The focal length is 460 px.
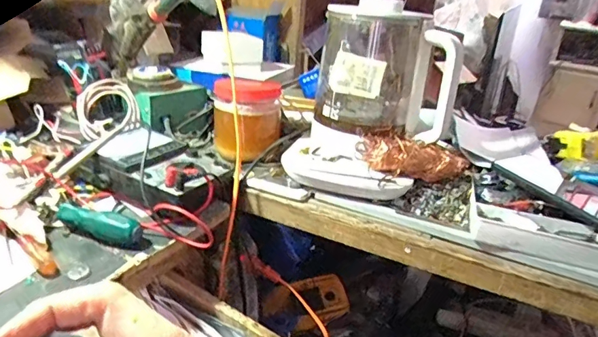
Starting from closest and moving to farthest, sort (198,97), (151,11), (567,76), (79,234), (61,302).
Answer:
1. (61,302)
2. (79,234)
3. (151,11)
4. (198,97)
5. (567,76)

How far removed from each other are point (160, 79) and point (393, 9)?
0.360m

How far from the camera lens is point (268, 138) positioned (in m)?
0.662

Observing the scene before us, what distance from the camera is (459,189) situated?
55.7cm

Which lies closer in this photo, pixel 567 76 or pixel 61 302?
pixel 61 302

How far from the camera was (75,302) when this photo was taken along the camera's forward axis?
0.661 feet

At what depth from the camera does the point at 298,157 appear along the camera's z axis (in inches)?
22.94

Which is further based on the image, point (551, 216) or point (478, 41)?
point (478, 41)

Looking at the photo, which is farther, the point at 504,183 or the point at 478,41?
the point at 478,41

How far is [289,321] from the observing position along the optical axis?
85.2 cm

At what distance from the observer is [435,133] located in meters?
0.567

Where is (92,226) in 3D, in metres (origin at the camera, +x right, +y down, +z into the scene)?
(-0.210, 0.059, 0.464)

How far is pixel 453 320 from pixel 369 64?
0.478 metres

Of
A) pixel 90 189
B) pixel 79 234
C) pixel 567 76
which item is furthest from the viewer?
pixel 567 76

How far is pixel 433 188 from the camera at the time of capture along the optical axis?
0.561m

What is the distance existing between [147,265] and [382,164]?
28.8 cm

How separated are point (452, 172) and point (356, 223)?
134 millimetres

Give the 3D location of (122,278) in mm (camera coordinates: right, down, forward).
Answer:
(-167, 104, 432)

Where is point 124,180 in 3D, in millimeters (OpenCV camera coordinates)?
(-199, 14, 519)

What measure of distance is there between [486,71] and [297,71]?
4.191ft

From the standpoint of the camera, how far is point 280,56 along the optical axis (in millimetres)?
1102

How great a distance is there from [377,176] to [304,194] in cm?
9.3

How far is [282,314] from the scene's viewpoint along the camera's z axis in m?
0.854
